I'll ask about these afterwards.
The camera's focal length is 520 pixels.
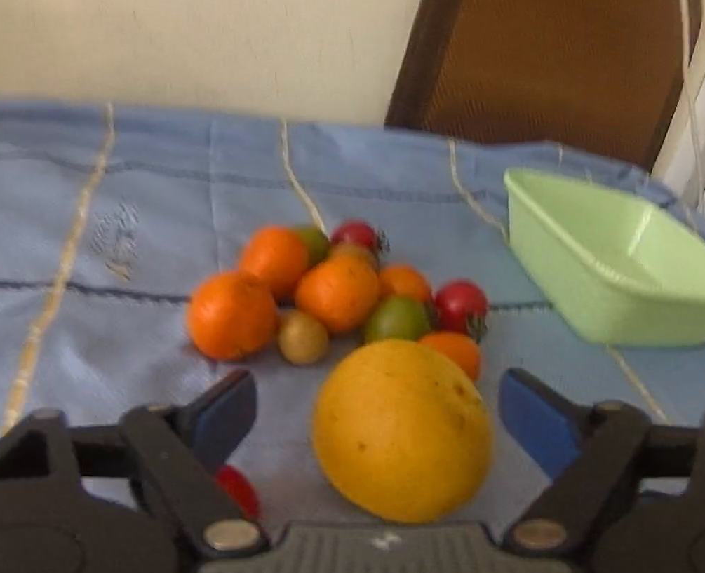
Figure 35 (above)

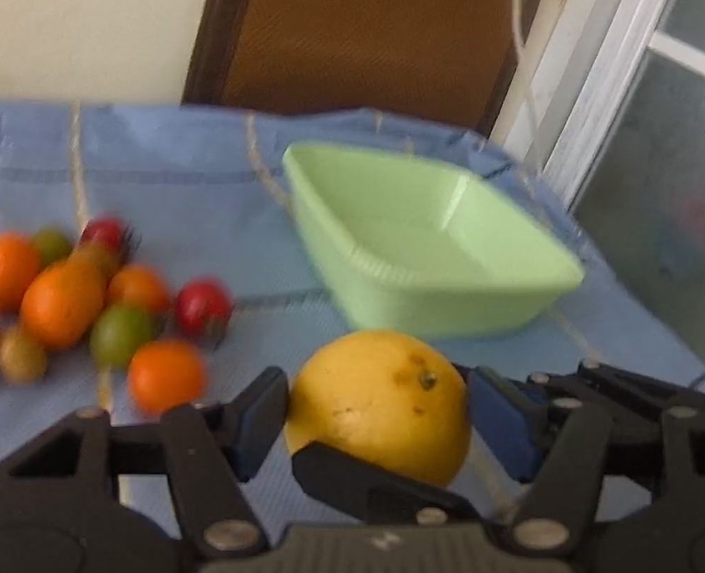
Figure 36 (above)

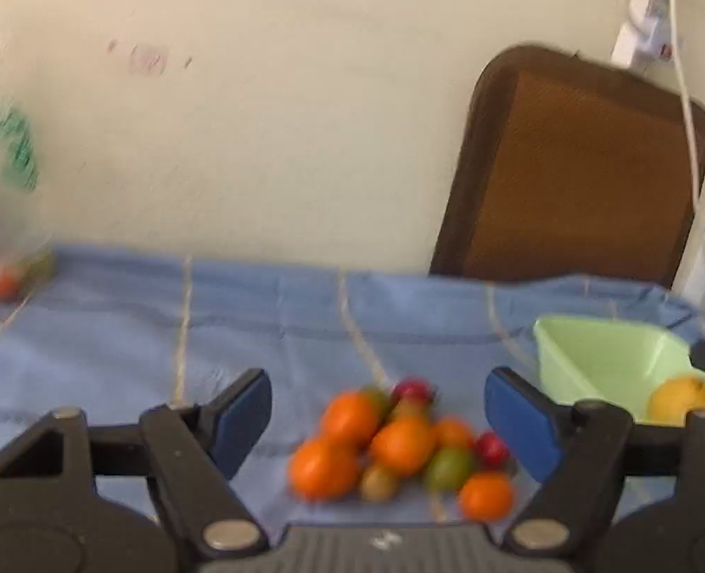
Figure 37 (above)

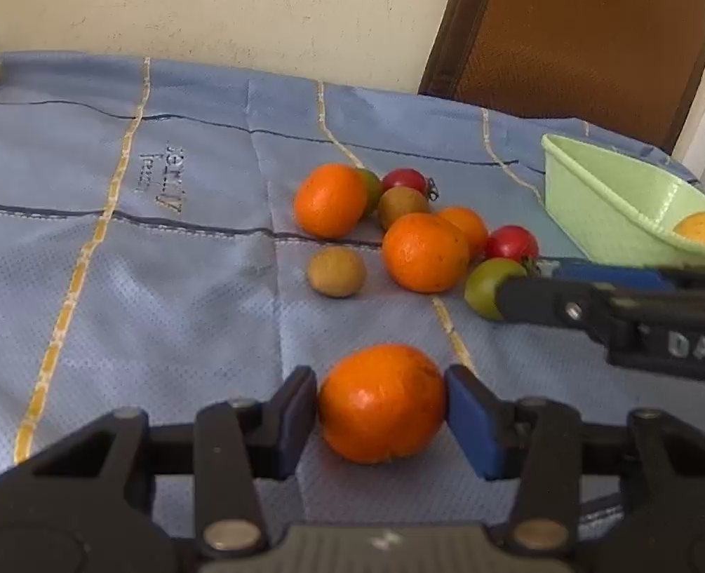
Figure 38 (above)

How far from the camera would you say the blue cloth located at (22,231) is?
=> 0.200 m
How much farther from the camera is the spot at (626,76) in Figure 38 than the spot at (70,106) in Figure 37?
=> 0.077 m
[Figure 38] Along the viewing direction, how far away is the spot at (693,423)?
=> 0.205 m
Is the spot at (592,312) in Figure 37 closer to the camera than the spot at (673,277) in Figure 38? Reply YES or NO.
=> NO
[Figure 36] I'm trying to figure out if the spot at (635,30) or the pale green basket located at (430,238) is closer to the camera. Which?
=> the pale green basket located at (430,238)
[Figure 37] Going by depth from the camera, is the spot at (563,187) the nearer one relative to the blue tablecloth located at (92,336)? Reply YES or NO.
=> NO
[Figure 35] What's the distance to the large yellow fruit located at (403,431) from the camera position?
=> 0.137 m
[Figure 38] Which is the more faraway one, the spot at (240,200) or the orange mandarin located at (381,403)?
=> the spot at (240,200)
